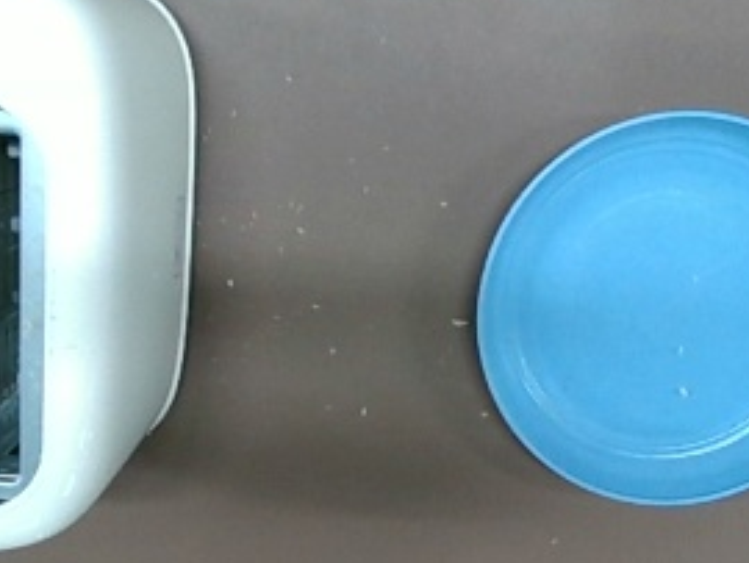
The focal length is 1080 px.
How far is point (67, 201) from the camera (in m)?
0.37
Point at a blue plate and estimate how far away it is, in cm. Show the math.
Location: (681, 287)
Edges: (678, 112), (678, 503)
Size in the image = 503 − 112 = 391 px
Real size ≈ 19.8 cm
Depth = focal length × real size / size in the image = 1080 × 19.8 / 391 = 54.7 cm
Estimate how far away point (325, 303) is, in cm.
54.7
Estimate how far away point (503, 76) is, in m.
0.52
